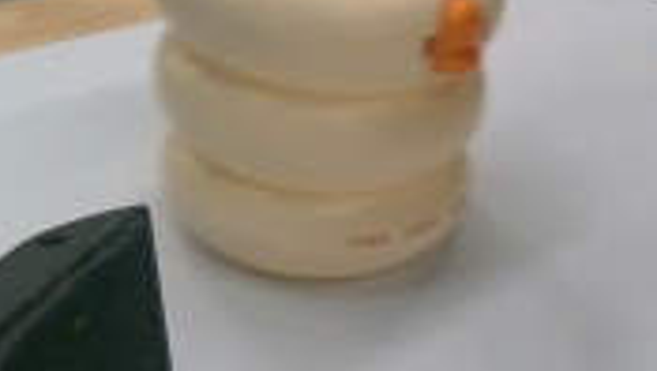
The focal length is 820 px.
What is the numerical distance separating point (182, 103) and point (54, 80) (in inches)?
5.41

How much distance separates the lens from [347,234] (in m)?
0.245

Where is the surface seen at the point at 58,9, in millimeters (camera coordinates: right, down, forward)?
(-142, -95, 478)

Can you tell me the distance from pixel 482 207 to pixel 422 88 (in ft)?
0.284

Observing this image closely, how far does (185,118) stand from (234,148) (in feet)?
0.061

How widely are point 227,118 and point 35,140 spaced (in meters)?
0.117

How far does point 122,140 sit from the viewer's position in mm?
327

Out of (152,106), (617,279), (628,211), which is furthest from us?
(152,106)

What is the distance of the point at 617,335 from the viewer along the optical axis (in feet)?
0.814

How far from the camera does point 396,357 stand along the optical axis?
23.7 cm

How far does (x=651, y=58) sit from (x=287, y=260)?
27.7 cm

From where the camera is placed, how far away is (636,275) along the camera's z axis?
27.4 cm

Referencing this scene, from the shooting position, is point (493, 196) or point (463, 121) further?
point (493, 196)

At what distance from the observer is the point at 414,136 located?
23.4 centimetres

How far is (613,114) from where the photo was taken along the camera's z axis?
1.226 feet

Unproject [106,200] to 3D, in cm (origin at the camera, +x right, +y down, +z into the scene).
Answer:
(-7.3, 0.5, 29.5)

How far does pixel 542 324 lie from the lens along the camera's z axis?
252 mm

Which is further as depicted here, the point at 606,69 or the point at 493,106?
the point at 606,69

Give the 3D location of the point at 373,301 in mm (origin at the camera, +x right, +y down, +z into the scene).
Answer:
(15, 37, 258)

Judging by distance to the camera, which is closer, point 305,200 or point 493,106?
point 305,200

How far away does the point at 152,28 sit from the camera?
41.5 cm

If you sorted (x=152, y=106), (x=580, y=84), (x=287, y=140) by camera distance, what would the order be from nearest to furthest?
1. (x=287, y=140)
2. (x=152, y=106)
3. (x=580, y=84)
